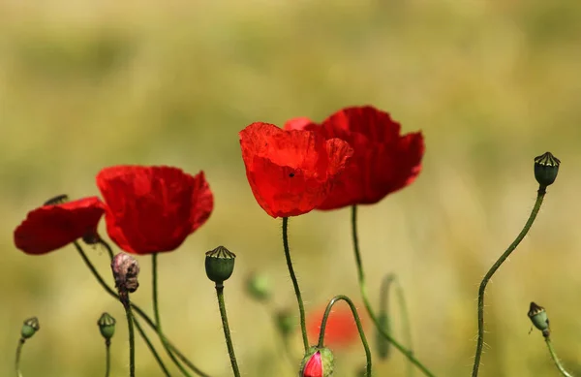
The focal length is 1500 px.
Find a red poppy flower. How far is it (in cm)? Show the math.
Position in the image: (370, 155)
Endpoints: (296, 118), (410, 183)
Size in the image = sqrt((410 - 296)**2 + (183 - 118)**2) = 131 px
Real size ~ 5.4 cm
Depth = focal length * real size / size in the image = 1500 * 5.4 / 131 = 61.8 cm
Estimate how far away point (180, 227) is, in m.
0.59
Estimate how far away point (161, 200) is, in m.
0.59
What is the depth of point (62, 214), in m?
0.58
